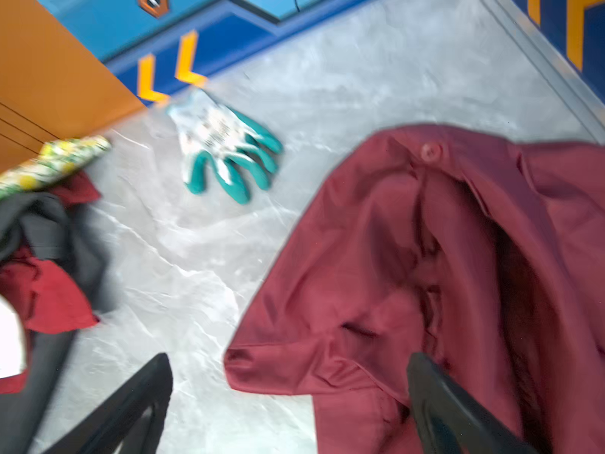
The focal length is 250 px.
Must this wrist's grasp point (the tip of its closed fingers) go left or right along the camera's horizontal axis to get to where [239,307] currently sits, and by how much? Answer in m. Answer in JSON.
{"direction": "left", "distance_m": 0.063}

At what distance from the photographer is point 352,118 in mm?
315

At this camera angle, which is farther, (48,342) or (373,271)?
(48,342)

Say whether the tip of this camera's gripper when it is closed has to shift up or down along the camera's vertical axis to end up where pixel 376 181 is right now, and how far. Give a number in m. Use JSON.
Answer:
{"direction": "up", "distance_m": 0.084}

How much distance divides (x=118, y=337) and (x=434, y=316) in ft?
1.154

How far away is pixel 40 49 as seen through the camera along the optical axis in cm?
35.5

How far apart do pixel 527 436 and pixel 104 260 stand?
468 millimetres

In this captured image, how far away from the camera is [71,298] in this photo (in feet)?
0.970

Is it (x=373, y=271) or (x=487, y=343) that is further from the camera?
(x=373, y=271)

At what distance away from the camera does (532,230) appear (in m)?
0.141

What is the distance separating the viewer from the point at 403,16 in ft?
1.133

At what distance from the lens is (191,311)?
291 mm

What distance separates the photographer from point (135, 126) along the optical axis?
1.420ft

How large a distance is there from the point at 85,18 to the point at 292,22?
0.989 feet

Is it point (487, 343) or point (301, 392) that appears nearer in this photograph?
point (487, 343)

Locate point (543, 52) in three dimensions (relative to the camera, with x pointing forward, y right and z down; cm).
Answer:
(32.7, 29.9, -20.4)

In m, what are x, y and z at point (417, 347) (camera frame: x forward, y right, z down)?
(0.216, 0.093, 0.092)

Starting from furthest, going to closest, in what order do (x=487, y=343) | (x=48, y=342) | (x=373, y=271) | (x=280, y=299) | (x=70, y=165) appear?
1. (x=70, y=165)
2. (x=48, y=342)
3. (x=280, y=299)
4. (x=373, y=271)
5. (x=487, y=343)

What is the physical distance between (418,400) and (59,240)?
43.6 cm

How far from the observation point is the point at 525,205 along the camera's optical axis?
0.488 feet

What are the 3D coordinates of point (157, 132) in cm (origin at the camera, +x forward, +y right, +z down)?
(41.1, -24.5, -14.8)

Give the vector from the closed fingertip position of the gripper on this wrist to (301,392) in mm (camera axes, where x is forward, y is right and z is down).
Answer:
(132, 4, 88)

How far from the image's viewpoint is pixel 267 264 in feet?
0.938

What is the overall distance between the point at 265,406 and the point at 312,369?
62 mm

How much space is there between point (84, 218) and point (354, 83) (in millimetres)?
455

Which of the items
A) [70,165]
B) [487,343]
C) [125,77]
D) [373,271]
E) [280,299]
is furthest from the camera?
[125,77]

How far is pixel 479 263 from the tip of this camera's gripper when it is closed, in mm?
141
